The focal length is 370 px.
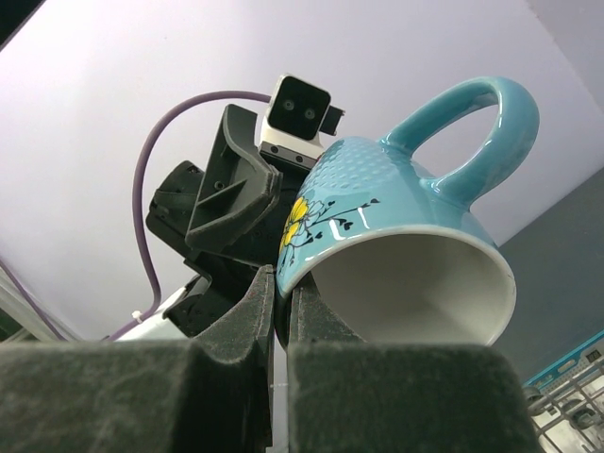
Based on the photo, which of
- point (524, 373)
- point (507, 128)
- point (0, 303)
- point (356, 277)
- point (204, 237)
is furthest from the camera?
point (0, 303)

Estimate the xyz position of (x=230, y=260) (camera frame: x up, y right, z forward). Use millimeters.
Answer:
(-29, -67, 334)

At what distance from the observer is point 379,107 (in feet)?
2.193

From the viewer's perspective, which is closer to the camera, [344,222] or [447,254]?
[344,222]

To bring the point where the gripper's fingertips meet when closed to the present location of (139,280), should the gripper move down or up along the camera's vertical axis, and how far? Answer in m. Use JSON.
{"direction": "down", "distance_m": 0.082}

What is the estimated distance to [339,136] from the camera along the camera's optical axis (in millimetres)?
679

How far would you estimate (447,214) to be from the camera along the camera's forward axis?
4.44 inches

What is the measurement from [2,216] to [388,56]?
77.2 centimetres

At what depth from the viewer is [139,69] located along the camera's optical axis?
63.2 cm

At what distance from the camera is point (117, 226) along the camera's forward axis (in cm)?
69.9

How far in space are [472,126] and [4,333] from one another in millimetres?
2662

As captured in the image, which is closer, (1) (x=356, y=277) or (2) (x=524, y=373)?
(2) (x=524, y=373)

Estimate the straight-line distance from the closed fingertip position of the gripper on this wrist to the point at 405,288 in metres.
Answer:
0.054

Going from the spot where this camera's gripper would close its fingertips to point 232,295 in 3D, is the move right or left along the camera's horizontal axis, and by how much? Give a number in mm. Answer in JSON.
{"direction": "left", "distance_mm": 58}

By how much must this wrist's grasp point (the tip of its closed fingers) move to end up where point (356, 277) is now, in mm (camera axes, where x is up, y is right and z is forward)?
(-3, 29, 20)

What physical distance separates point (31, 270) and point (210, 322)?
23.28 inches

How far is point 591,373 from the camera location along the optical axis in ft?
1.537

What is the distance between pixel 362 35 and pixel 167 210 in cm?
50.8

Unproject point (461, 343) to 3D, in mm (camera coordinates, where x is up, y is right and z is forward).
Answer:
(-45, 62, 145)

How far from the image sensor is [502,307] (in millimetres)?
128

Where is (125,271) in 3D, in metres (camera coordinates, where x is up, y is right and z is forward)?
(-0.083, -0.353, 0.722)

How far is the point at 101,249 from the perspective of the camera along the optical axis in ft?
2.331

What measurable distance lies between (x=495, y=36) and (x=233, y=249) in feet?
2.185

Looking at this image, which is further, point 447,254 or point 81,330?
point 81,330

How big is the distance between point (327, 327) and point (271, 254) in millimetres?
151

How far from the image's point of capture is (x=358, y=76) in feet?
2.149

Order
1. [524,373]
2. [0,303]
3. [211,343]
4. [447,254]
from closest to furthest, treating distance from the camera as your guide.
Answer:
[524,373] < [211,343] < [447,254] < [0,303]
